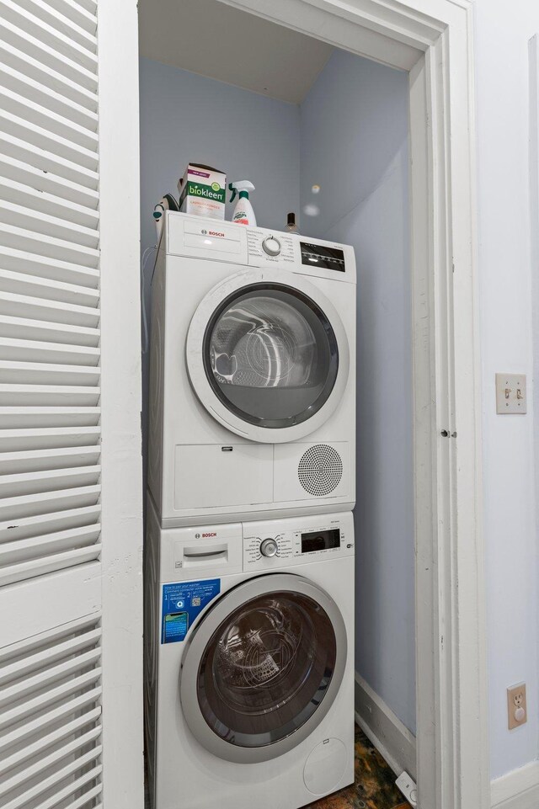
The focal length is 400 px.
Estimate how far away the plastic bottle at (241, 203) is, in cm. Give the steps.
Edge pixels: (242, 180), (244, 225)
Actual span ≈ 15.4 cm
Apparent span = √((244 − 242)² + (225 − 180)²) = 45 px
Distance = focal length × actual span ÷ apparent span = 400 × 15.4 ÷ 45 = 136.9 cm
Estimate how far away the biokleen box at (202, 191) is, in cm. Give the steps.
Edge pixels: (202, 165), (202, 216)
Actual span ≈ 16.3 cm
Apparent span = 216 − 165 = 51 px
Distance = focal length × actual span ÷ apparent span = 400 × 16.3 ÷ 51 = 127.8 cm
